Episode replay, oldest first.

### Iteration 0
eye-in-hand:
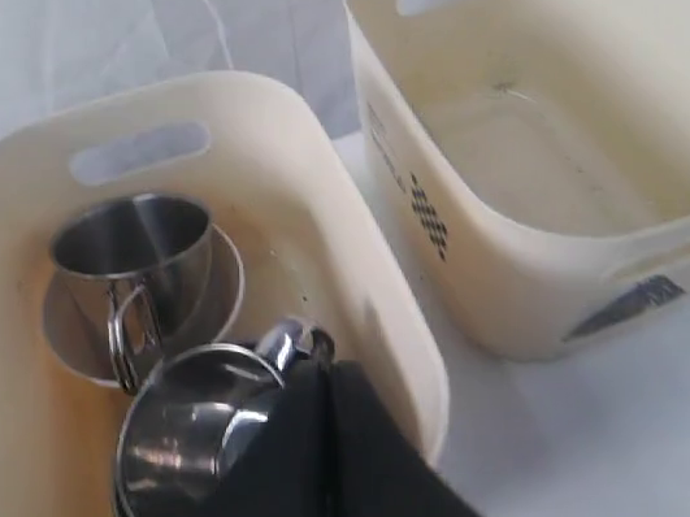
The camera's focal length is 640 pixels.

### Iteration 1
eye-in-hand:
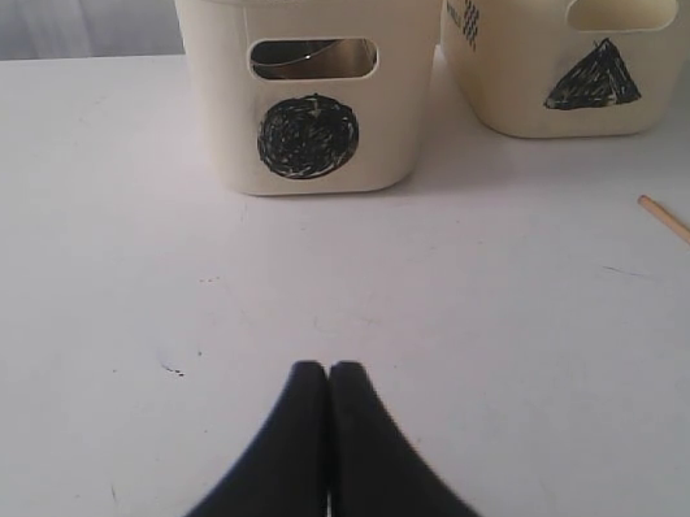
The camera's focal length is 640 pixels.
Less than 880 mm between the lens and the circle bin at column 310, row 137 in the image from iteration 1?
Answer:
yes

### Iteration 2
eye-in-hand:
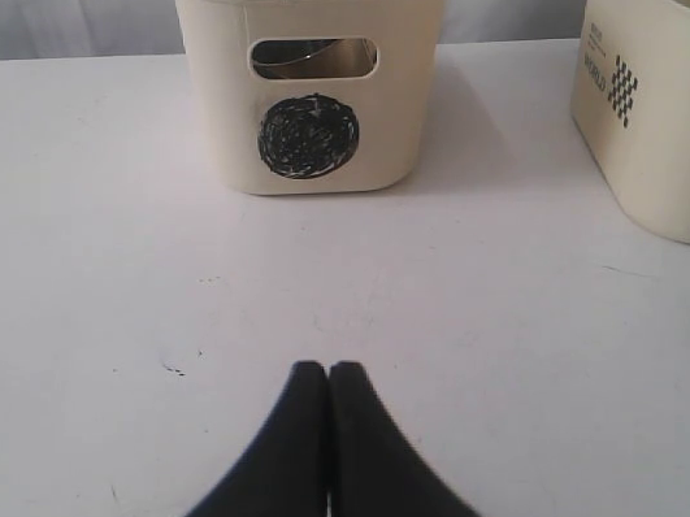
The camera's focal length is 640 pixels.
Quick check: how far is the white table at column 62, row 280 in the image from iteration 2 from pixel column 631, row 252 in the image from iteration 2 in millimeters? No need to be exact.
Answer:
354 mm
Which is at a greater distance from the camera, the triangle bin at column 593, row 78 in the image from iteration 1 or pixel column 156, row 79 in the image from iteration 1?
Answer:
pixel column 156, row 79 in the image from iteration 1
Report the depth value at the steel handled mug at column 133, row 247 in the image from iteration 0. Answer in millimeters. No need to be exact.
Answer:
341 mm
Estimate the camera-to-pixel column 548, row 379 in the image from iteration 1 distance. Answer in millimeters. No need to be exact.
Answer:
330 mm
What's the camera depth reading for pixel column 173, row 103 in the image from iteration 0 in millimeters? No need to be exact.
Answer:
346 mm
